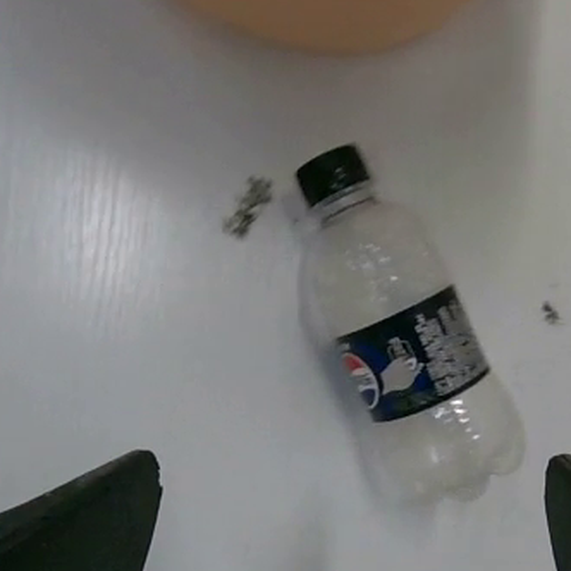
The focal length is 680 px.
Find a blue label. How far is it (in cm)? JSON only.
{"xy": [415, 360], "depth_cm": 29.1}
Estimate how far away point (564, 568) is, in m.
0.133
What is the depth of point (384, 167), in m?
0.326
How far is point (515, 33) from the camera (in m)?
0.354
